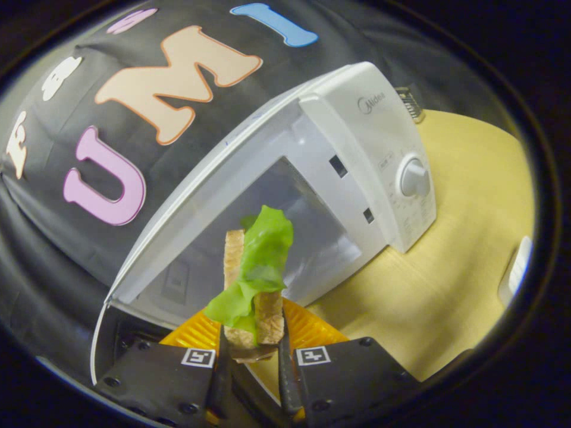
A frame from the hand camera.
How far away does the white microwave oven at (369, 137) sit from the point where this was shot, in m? approx. 0.121 meters
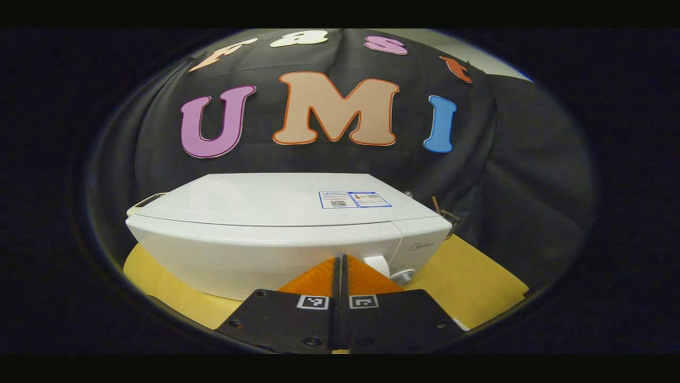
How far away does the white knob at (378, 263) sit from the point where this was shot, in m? approx. 0.144 meters
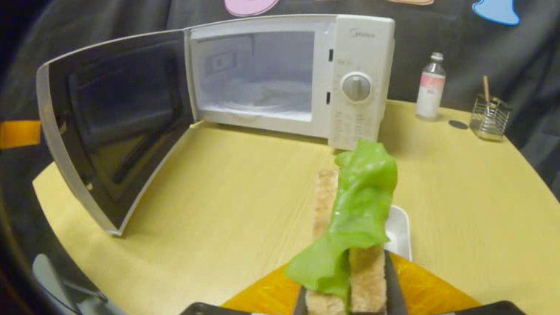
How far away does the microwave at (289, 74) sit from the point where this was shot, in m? approx. 0.392 meters
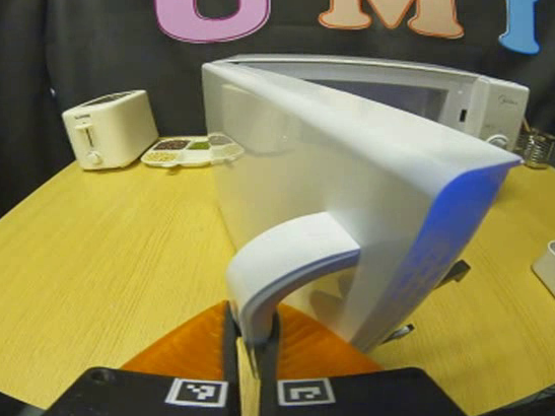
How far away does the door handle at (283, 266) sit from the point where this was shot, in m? approx. 0.102 meters
